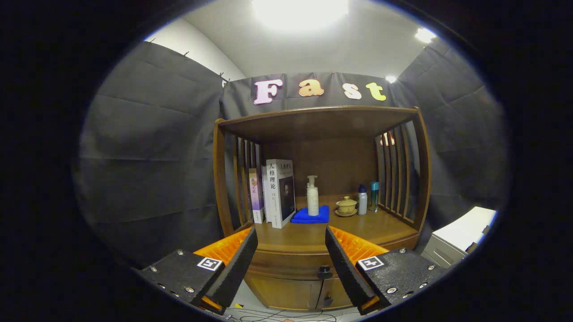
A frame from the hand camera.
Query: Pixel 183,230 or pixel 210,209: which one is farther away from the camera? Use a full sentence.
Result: Comparing pixel 210,209 and pixel 183,230, the more distant object is pixel 210,209.
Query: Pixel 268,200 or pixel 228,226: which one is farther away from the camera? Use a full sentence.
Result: Comparing pixel 228,226 and pixel 268,200, the more distant object is pixel 268,200.
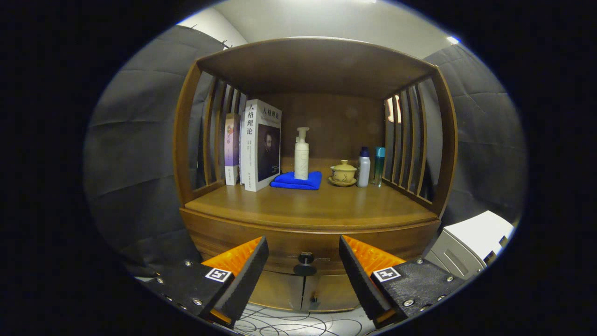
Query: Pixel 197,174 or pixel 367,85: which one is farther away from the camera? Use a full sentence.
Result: Comparing pixel 367,85 and pixel 197,174, the more distant object is pixel 197,174.
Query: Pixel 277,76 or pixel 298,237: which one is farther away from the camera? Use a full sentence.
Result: Comparing pixel 298,237 and pixel 277,76, the more distant object is pixel 277,76.
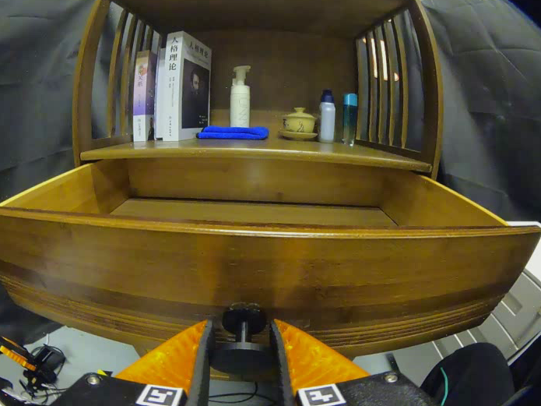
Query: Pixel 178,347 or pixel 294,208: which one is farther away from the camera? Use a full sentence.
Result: Comparing pixel 294,208 and pixel 178,347, the more distant object is pixel 294,208.
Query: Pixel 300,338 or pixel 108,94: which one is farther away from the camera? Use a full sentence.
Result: Comparing pixel 108,94 and pixel 300,338, the more distant object is pixel 108,94.
